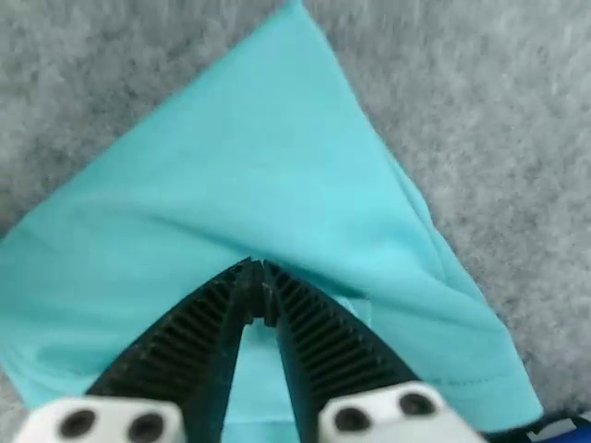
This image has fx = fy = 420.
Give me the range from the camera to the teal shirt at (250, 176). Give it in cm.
I'd say 14 cm.
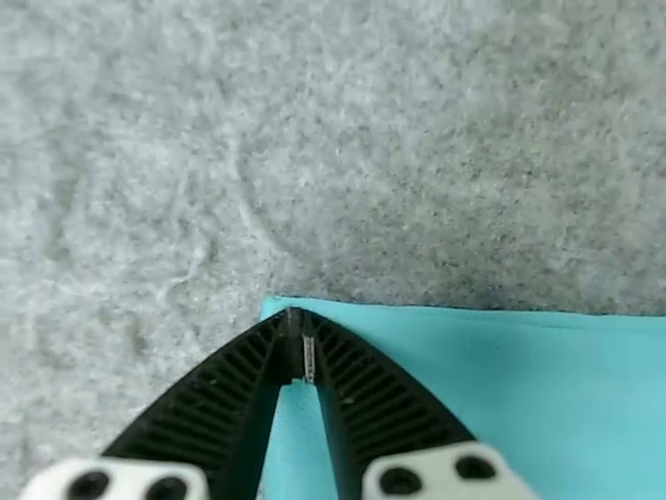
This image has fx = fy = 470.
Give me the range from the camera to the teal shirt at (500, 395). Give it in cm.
I'd say 13 cm.
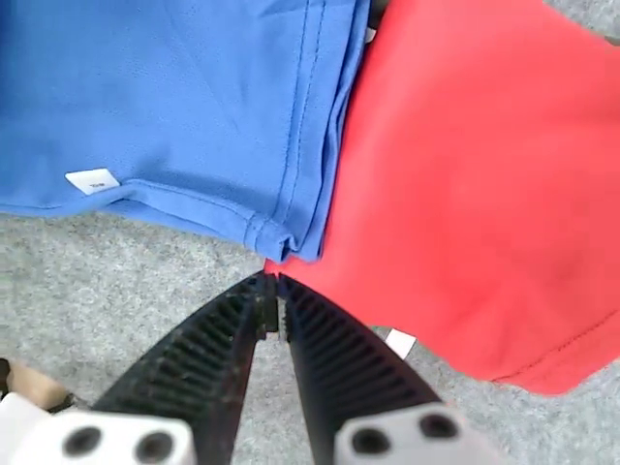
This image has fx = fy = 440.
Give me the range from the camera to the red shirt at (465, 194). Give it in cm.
I'd say 17 cm.
